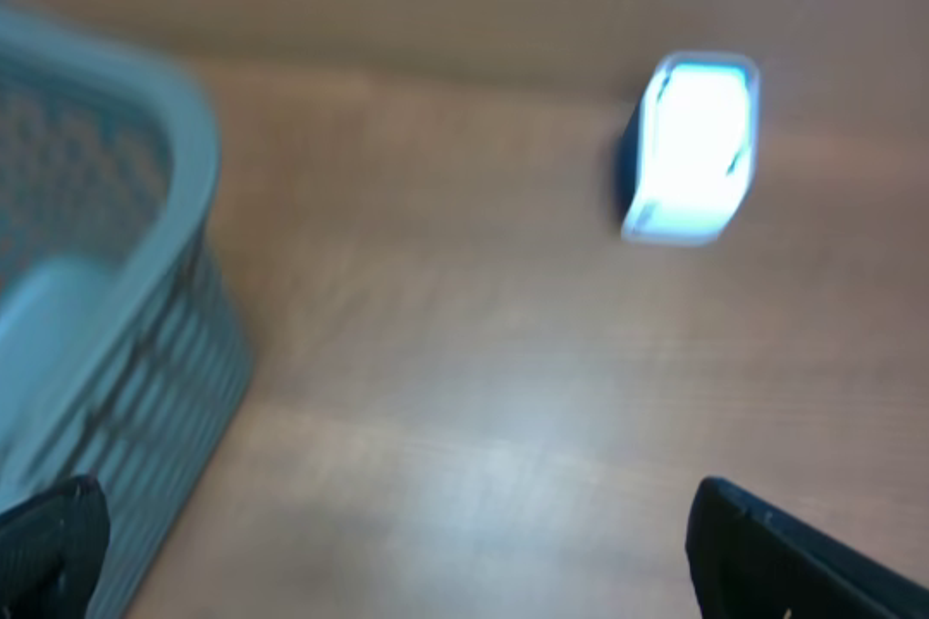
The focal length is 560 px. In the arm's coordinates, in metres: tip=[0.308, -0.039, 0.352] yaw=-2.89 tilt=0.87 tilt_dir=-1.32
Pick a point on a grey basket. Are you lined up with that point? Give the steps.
Grey basket: at (40, 104)
Going straight down, the gripper lands at: (385, 543)
Offset right in the image ≈ -0.184 m
Offset up in the image ≈ 0.206 m
Image right, in the arm's axes = (cos(yaw), sin(yaw)) = (cos(-2.89), sin(-2.89)) = (-0.969, -0.249)
Image up, in the arm's axes = (-sin(yaw), cos(yaw)) = (0.249, -0.969)
Move = offset right × image right + offset up × image up = -0.184 × (-0.969, -0.249) + 0.206 × (0.249, -0.969) = (0.230, -0.154) m
Target = tip + move = (0.308, -0.039) + (0.230, -0.154) = (0.538, -0.193) m
Distance to move = √(0.230² + (-0.154)²) = 0.277 m
Lined up (within 0.02 m)? 0.277 ≥ 0.02, so no
